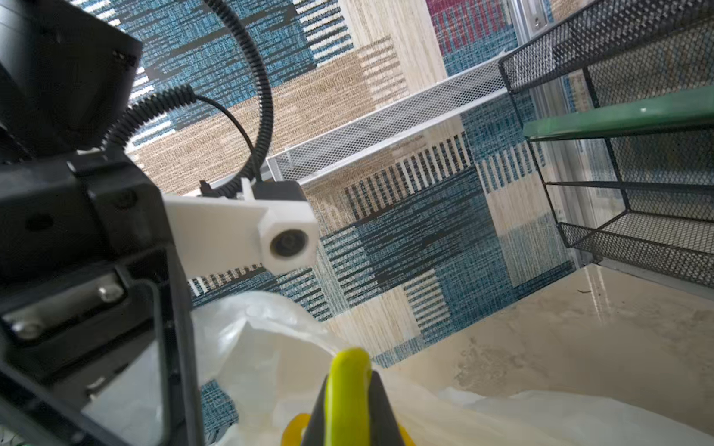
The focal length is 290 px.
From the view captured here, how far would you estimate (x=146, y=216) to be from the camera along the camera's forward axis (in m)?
0.111

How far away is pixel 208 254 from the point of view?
151 mm

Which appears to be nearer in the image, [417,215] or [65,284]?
[65,284]

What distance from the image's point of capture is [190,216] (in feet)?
0.454

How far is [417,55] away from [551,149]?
30.3 cm

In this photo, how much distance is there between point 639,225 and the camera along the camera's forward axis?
462 millimetres

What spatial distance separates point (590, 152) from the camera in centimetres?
51.0

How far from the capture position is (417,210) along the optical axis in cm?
55.3

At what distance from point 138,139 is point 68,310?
0.485 metres

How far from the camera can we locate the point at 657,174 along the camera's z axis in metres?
0.426

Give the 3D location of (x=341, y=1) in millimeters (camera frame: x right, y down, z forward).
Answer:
(-26, -339, 482)

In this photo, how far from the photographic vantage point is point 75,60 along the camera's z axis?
130mm

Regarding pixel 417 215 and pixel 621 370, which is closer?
pixel 621 370

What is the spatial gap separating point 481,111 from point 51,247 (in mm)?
591

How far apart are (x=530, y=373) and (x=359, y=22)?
56.5 cm

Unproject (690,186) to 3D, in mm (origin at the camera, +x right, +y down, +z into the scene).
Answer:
(423, -43, 377)

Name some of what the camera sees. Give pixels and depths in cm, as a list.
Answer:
- banana [346,410]: 6.8 cm

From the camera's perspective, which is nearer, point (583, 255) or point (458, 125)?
point (458, 125)
